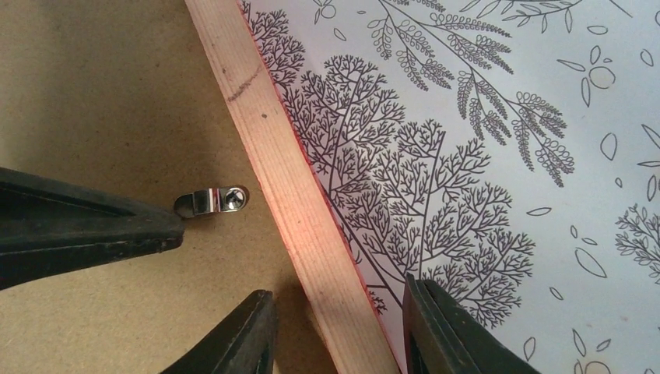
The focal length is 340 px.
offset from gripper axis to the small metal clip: left by 4 cm, up by 2 cm
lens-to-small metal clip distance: 10 cm
